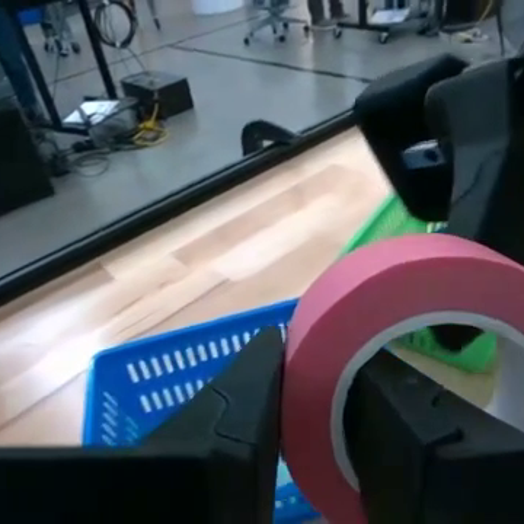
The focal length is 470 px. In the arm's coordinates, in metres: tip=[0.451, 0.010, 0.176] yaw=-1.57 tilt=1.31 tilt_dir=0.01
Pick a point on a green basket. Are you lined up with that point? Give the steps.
Green basket: at (390, 223)
Going straight down, the gripper lands at: (311, 348)
Gap right in the image: about 0.079 m
Gap up in the image: about 0.237 m
Image right, in the arm's axes = (cos(yaw), sin(yaw)) = (cos(-1.57), sin(-1.57)) = (0.001, -1.000)
Image up, in the arm's axes = (-sin(yaw), cos(yaw)) = (1.000, 0.001)
Move = gap right * image right + gap up * image up = 0.079 * (0.001, -1.000) + 0.237 * (1.000, 0.001) = (0.237, -0.079) m
Goal = tip + move = (0.451, 0.010) + (0.237, -0.079) = (0.688, -0.069) m
Distance to move = sqrt(0.237^2 + (-0.079)^2) = 0.250 m
Lined up (within 0.02 m)? 0.250 >= 0.02, so no
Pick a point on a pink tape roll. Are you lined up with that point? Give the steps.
Pink tape roll: at (419, 281)
Going straight down, the gripper lands at: (311, 348)
Gap right in the image: about 0.019 m
Gap up in the image: about -0.012 m (as if seen from straight overhead; perspective puts the point's pixel above the landing spot)
Image right, in the arm's axes = (cos(yaw), sin(yaw)) = (cos(-1.57), sin(-1.57)) = (0.001, -1.000)
Image up, in the arm's axes = (-sin(yaw), cos(yaw)) = (1.000, 0.001)
Move = gap right * image right + gap up * image up = 0.019 * (0.001, -1.000) + (-0.012) * (1.000, 0.001) = (-0.012, -0.019) m
Goal = tip + move = (0.451, 0.010) + (-0.012, -0.019) = (0.439, -0.009) m
Distance to move = sqrt((-0.012)^2 + (-0.019)^2) = 0.022 m
Lined up (within 0.02 m)? 0.022 >= 0.02, so no
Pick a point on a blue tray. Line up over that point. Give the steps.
Blue tray: at (149, 373)
Going straight down, the gripper lands at: (311, 348)
Gap right in the image: about -0.088 m
Gap up in the image: about 0.116 m (as if seen from straight overhead; perspective puts the point's pixel below the landing spot)
Image right, in the arm's axes = (cos(yaw), sin(yaw)) = (cos(-1.57), sin(-1.57)) = (0.001, -1.000)
Image up, in the arm's axes = (-sin(yaw), cos(yaw)) = (1.000, 0.001)
Move = gap right * image right + gap up * image up = -0.088 * (0.001, -1.000) + 0.116 * (1.000, 0.001) = (0.116, 0.088) m
Goal = tip + move = (0.451, 0.010) + (0.116, 0.088) = (0.567, 0.098) m
Distance to move = sqrt(0.116^2 + 0.088^2) = 0.146 m
Lined up before moving (within 0.02 m)? 0.146 >= 0.02, so no
